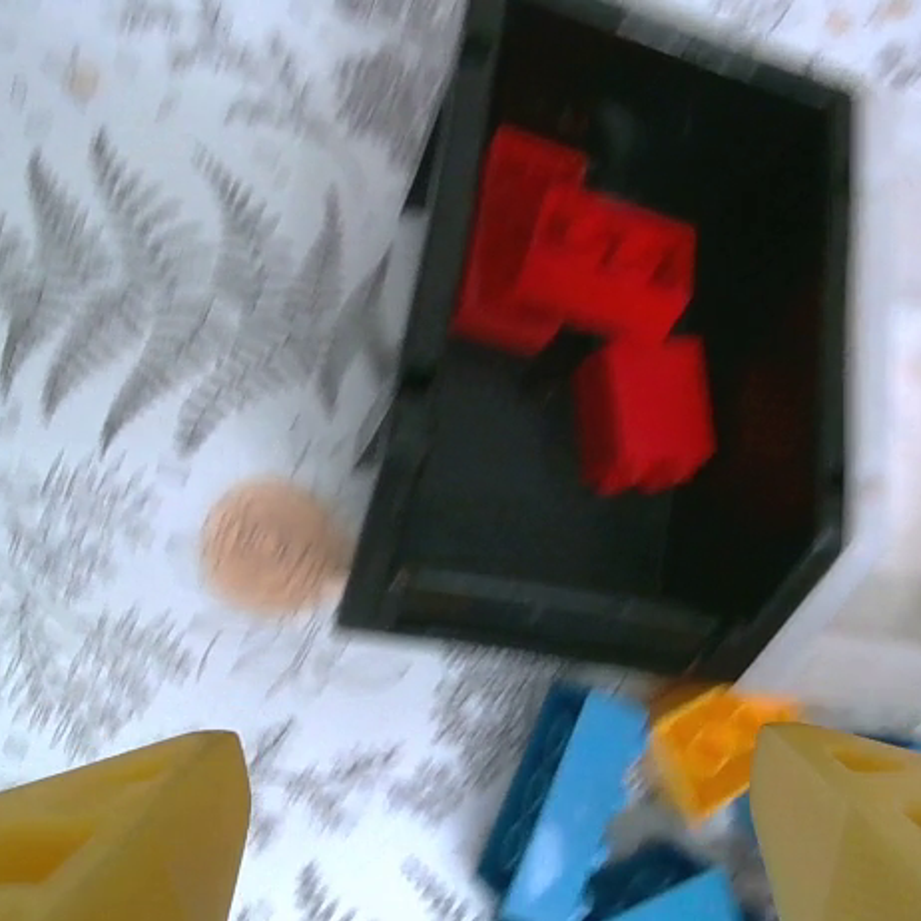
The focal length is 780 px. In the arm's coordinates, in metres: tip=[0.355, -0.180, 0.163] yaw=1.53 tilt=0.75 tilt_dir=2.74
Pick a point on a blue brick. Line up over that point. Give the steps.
Blue brick: pixel (565, 848)
Going straight down, the gripper lands at: (343, 707)
Error right in the image ≈ 0.057 m
Error up in the image ≈ -0.037 m
Image right, in the arm's axes = (cos(yaw), sin(yaw)) = (cos(1.53), sin(1.53)) = (0.041, 0.999)
Image up, in the arm's axes = (-sin(yaw), cos(yaw)) = (-0.999, 0.041)
Move = error right × image right + error up × image up = 0.057 × (0.041, 0.999) + (-0.037) × (-0.999, 0.041) = (0.039, 0.055) m
New position = tip + move = (0.355, -0.180) + (0.039, 0.055) = (0.394, -0.125) m
Distance to move = √(0.039² + 0.055²) = 0.067 m
Lined up before the move (within 0.02 m)? 0.067 ≥ 0.02, so no
